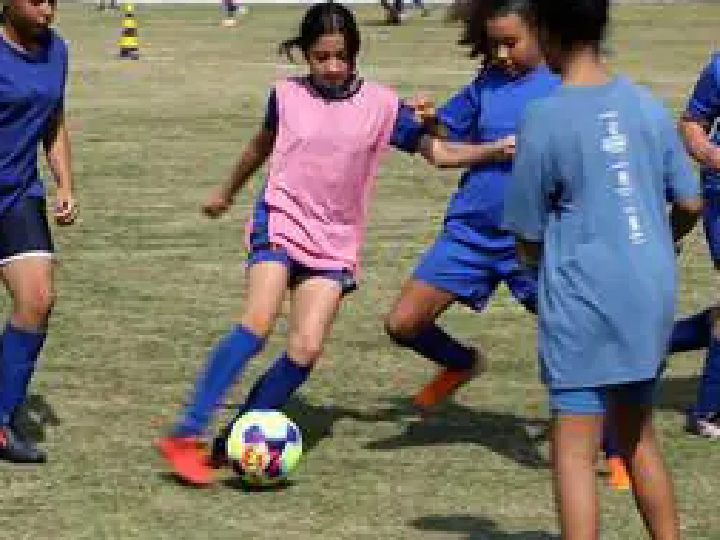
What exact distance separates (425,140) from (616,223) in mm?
2493

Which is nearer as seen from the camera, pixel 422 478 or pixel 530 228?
pixel 530 228

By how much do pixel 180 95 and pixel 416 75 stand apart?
157 inches

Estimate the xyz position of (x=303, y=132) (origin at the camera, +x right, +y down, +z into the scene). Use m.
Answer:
(-0.20, -0.48, 9.05)

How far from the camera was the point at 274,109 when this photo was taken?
9.14 meters

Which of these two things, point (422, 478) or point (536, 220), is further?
point (422, 478)

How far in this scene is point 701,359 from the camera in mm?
11725

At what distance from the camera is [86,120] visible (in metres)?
23.7

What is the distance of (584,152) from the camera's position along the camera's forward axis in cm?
679

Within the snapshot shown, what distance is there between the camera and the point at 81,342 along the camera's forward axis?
39.4 ft

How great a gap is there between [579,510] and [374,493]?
210cm

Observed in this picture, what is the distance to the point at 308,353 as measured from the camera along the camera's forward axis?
9135 mm

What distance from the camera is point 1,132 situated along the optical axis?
9132mm

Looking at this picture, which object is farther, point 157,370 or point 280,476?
point 157,370

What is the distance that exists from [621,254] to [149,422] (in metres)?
3.67

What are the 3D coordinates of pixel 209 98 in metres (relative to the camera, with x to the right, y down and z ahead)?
(-1.53, -1.74, 26.60)

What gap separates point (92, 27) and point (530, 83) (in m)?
33.6

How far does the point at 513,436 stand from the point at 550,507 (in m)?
1.26

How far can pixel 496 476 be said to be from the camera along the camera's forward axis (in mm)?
9277

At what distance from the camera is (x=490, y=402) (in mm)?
10738

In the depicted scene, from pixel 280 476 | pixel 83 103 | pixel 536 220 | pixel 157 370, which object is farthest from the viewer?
pixel 83 103

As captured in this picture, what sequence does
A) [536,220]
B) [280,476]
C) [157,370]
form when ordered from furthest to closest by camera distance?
[157,370], [280,476], [536,220]

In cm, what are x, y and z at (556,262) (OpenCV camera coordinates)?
(51, -2, 688)
